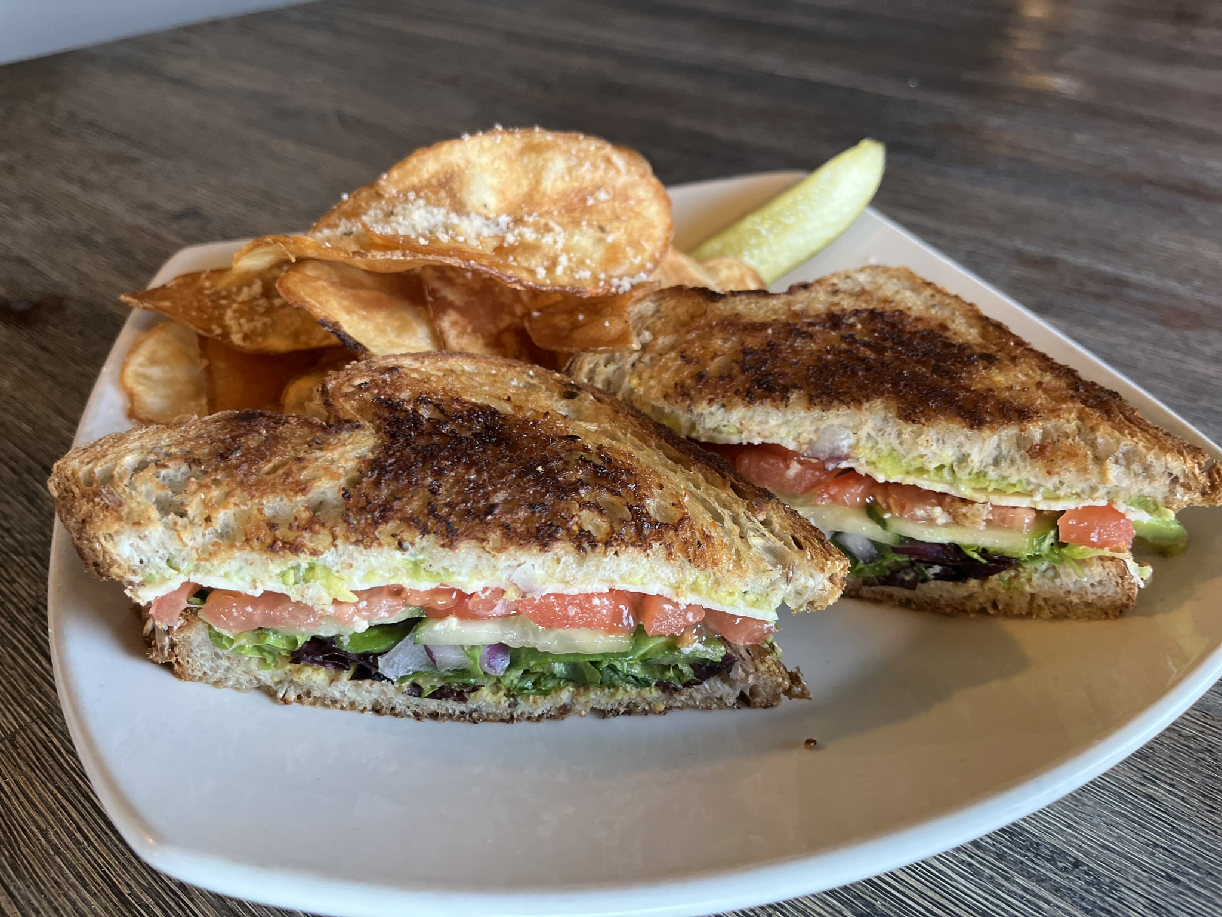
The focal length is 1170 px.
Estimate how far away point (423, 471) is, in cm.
20.0
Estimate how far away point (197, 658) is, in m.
0.197
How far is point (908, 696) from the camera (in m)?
0.204
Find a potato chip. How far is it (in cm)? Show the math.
Location: (501, 217)
Edge pixels: (237, 253), (670, 209)
Span in pixels = √((670 - 237)² + (253 - 209)²) = 435 px
Physical span ≈ 9.0 cm
Depth = focal length · physical span / span in pixels = 1170 · 9.0 / 435 = 24.2 cm
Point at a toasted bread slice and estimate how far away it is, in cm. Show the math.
Location: (440, 500)
Edge pixels: (49, 482), (844, 562)
Span in pixels = √((844 - 49)² + (562 - 482)²) = 799 px
Physical span ≈ 13.4 cm
Depth = focal length · physical span / span in pixels = 1170 · 13.4 / 799 = 19.6 cm
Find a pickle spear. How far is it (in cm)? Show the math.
Location: (802, 215)
Edge pixels: (697, 259), (885, 159)
Span in pixels = √((885 - 697)² + (259 - 159)²) = 213 px
Physical span ≈ 5.4 cm
Depth = focal length · physical span / span in pixels = 1170 · 5.4 / 213 = 29.7 cm
